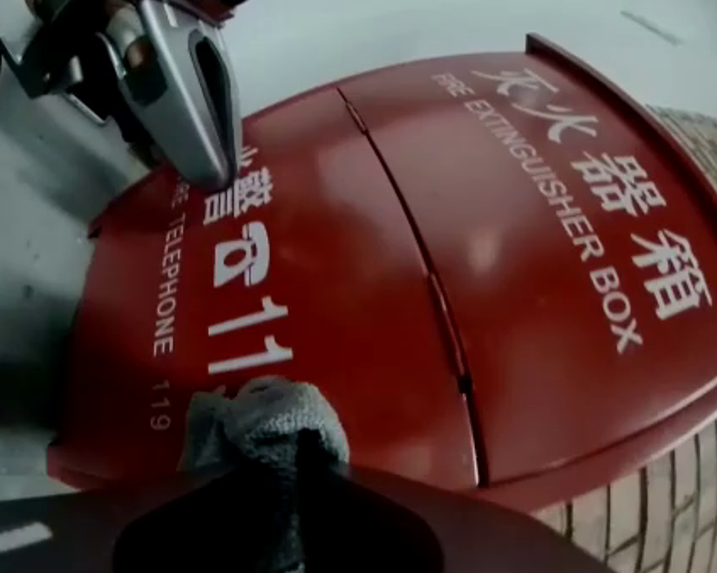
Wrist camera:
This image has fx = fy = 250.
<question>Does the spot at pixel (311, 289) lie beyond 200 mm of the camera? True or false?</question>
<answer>false</answer>
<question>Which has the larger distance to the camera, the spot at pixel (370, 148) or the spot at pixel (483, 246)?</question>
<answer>the spot at pixel (370, 148)</answer>
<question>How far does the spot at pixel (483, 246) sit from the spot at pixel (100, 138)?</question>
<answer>approx. 533 mm</answer>
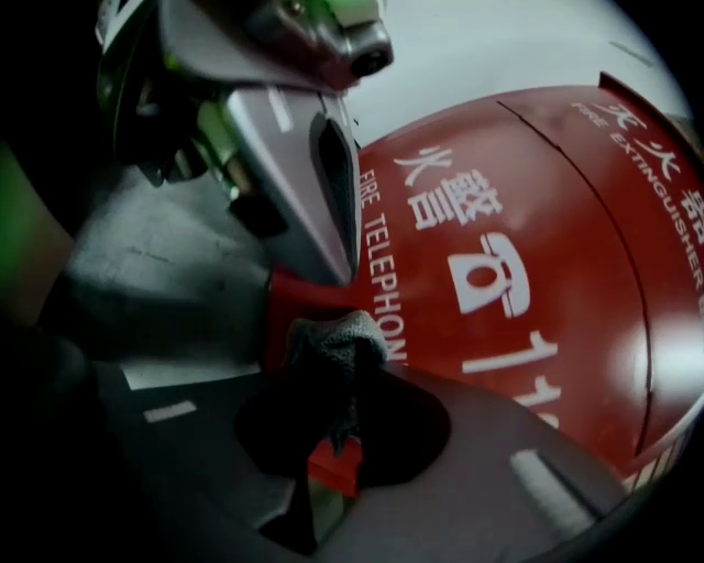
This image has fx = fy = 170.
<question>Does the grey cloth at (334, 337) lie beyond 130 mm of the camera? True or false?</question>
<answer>false</answer>
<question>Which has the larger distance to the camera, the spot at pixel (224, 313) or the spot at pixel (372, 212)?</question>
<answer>the spot at pixel (224, 313)</answer>
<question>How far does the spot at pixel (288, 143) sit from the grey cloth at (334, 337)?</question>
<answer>approx. 94 mm</answer>
